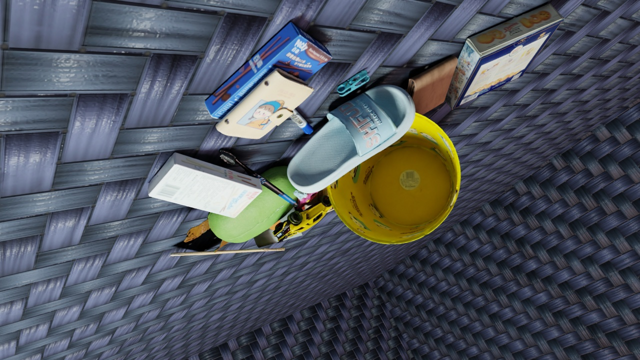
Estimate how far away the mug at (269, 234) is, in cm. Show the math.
Edge pixels: (254, 241), (295, 210)
Physical size parallel to the image plane ≈ 11.7 cm
Size in the image = √((295 − 254)² + (241 − 210)²) = 51 px
Focal length ≈ 460 px
Depth = focal length × physical size / size in the image = 460 × 11.7 / 51 = 105.5 cm
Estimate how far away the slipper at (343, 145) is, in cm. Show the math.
Edge pixels: (287, 177), (410, 96)
Physical size parallel to the image plane ≈ 24.4 cm
Size in the image = √((410 − 287)² + (177 − 96)²) = 147 px
Depth = focal length × physical size / size in the image = 460 × 24.4 / 147 = 76.4 cm
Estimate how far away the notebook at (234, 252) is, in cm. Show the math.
Edge pixels: (169, 254), (285, 249)
Physical size parallel to the image plane ≈ 25.4 cm
Size in the image = √((285 − 169)² + (254 − 249)²) = 116 px
Depth = focal length × physical size / size in the image = 460 × 25.4 / 116 = 100.7 cm
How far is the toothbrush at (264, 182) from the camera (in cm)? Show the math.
Edge pixels: (219, 150), (296, 207)
Physical size parallel to the image plane ≈ 16.1 cm
Size in the image = √((296 − 219)² + (207 − 150)²) = 96 px
Depth = focal length × physical size / size in the image = 460 × 16.1 / 96 = 77.1 cm
